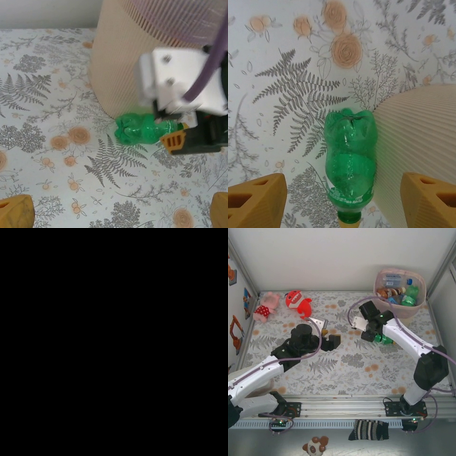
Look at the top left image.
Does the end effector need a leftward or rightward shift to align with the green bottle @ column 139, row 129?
Right.
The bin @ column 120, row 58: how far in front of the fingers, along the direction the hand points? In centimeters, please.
Around 30.5 cm.
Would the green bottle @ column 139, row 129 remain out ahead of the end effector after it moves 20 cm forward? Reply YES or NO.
YES.
